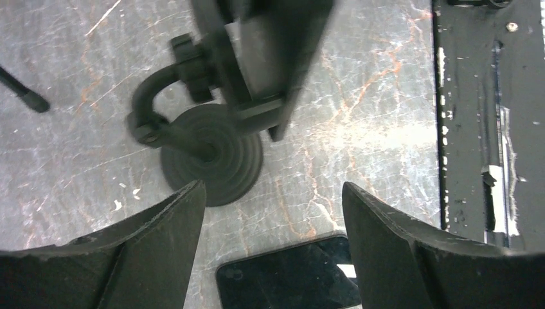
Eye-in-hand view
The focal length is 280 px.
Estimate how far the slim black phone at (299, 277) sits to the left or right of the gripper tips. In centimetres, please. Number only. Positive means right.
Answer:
2.5
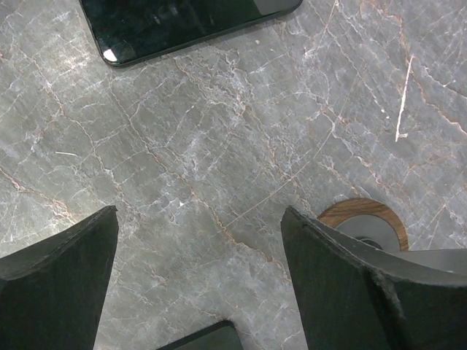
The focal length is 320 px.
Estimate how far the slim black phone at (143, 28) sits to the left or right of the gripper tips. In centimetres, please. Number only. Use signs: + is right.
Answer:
-3.7
